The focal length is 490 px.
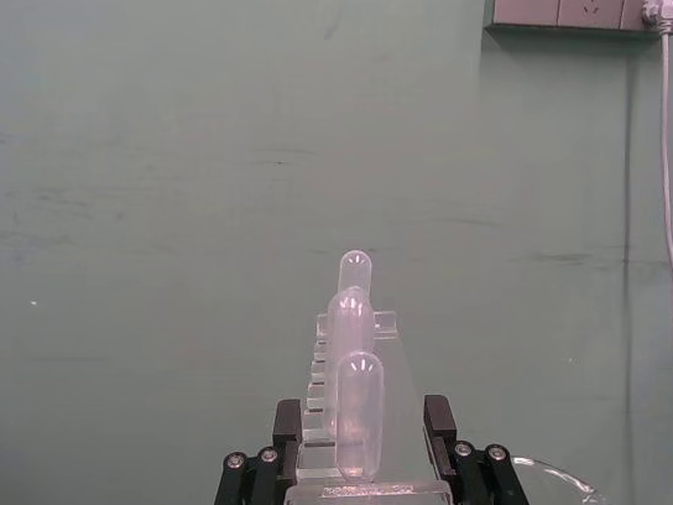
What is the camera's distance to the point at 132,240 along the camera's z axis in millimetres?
695

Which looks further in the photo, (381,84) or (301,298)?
(301,298)

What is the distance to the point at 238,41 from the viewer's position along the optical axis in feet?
2.10

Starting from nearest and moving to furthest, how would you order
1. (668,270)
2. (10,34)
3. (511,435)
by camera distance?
(10,34)
(668,270)
(511,435)

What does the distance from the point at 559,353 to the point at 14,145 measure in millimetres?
844

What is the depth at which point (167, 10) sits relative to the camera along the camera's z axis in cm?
62.9

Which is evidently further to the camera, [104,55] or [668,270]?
[668,270]

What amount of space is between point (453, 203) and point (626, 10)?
33.0cm

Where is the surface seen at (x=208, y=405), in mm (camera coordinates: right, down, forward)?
(-200, 239, 763)

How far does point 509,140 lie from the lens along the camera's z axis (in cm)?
67.7

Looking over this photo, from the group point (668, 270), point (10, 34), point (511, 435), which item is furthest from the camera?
point (511, 435)

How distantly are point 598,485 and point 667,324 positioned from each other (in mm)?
308

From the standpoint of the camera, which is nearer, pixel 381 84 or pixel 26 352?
pixel 381 84

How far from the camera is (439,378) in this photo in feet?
2.49

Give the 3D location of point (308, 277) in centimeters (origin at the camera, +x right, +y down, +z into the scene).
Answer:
(-4.0, 3.7, 71.3)

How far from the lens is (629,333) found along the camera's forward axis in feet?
2.42

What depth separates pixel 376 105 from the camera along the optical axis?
662 mm

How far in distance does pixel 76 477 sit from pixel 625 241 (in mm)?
926

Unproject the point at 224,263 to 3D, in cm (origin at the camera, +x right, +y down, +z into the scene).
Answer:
(-16.1, 1.5, 70.5)

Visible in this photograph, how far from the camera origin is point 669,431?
2.595ft

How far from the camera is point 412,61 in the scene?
653 millimetres

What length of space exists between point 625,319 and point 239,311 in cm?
58.2

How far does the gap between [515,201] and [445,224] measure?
0.344ft
